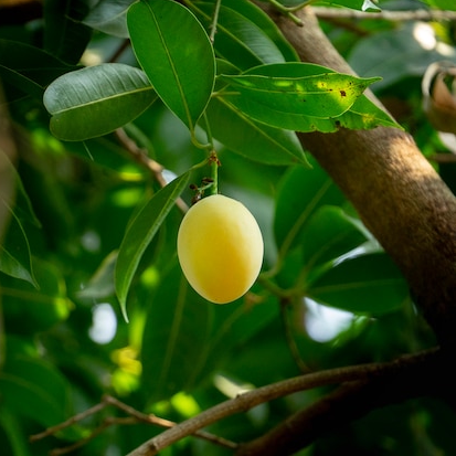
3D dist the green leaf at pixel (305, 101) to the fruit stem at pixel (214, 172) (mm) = 56
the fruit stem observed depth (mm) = 591
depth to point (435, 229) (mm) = 603
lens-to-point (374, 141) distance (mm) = 634
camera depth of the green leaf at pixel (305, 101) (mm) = 570
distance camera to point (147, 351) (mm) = 790
